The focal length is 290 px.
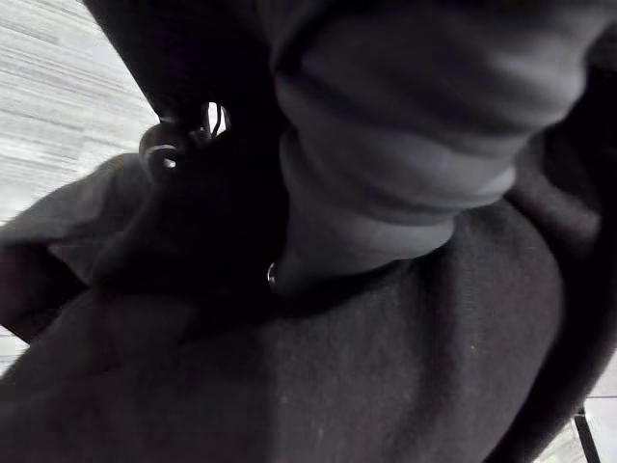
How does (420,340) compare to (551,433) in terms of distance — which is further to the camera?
(551,433)

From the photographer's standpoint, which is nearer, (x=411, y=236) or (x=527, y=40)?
(x=527, y=40)

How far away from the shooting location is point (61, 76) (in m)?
0.613

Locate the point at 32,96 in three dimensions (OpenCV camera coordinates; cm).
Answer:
(-55.9, -28.4, 56.9)

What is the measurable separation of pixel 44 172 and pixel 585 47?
74.0cm

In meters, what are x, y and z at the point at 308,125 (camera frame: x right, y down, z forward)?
(-0.001, -0.021, 0.052)

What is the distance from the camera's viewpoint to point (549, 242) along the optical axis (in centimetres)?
7.4

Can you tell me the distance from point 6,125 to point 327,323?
0.770m

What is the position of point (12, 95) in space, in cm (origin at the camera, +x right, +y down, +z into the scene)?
(-58.3, -27.8, 54.9)

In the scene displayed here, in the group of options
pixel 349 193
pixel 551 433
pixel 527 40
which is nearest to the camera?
pixel 527 40

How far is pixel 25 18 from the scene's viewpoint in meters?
0.611

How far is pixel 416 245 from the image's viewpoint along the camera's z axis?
6.3cm

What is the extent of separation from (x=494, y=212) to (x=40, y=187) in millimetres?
710

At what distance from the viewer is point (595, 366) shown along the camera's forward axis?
0.258ft

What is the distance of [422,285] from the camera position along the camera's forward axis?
0.239ft

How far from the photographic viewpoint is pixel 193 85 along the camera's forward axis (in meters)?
0.066

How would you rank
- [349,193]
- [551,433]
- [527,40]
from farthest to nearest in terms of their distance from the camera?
[551,433]
[349,193]
[527,40]

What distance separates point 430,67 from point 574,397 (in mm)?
97

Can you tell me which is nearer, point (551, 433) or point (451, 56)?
point (451, 56)

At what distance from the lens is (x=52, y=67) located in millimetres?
609

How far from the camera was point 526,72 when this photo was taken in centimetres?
3.8

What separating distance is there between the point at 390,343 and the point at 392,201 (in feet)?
0.107

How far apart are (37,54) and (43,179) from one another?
301 mm
